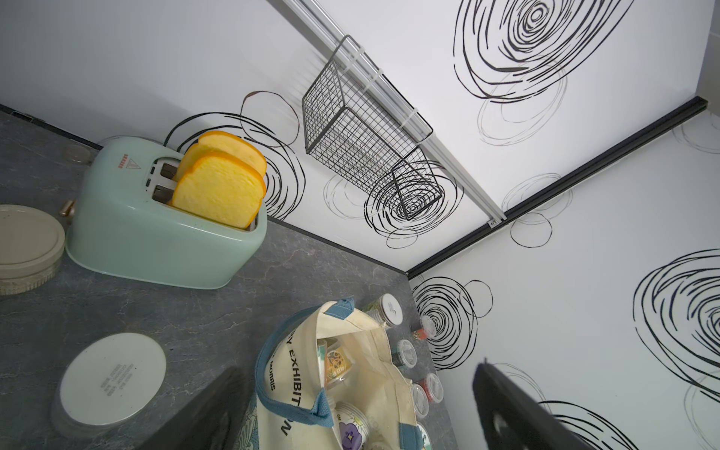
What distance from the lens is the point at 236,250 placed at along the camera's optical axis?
1.294 ft

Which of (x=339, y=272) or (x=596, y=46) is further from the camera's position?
(x=339, y=272)

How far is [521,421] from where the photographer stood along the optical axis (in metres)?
0.066

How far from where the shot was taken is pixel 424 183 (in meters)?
0.719

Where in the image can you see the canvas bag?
(366, 338)

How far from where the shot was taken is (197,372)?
0.396 m

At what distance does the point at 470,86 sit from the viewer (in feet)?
1.706

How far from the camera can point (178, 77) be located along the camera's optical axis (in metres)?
0.441

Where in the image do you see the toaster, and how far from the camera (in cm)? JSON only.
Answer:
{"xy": [156, 234], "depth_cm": 32.7}

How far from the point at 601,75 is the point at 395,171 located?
1.574 ft

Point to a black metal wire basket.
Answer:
(362,147)

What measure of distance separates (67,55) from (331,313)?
1.807ft

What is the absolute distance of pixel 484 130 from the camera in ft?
1.992

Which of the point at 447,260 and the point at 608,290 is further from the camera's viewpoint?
the point at 447,260

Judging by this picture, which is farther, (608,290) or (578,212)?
(578,212)

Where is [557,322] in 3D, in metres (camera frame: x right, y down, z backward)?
(0.563, 0.251, -0.709)

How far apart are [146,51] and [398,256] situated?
2.836 feet

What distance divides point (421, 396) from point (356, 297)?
0.955 ft

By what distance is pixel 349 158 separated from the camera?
24.66 inches

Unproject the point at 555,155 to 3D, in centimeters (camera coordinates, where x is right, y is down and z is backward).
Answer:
(55.8, -19.1, -71.0)
